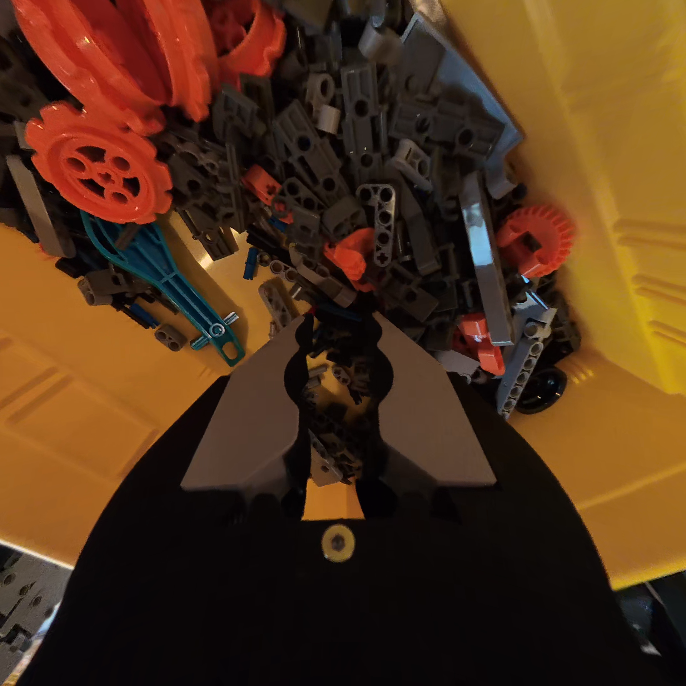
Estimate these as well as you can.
Question: Could you estimate how far pixel (396,367) is from the camera?
1: 27 millimetres
2: 51 millimetres
3: 14 millimetres
4: 98 millimetres
Answer: 4

Question: What distance separates pixel (396,367) from pixel (491,174)?
1: 116 millimetres
2: 56 millimetres
3: 81 millimetres
Answer: 3

Question: Determine whether pixel (279,92) or pixel (457,445) is closer to the camera.
1: pixel (457,445)
2: pixel (279,92)
Answer: 1

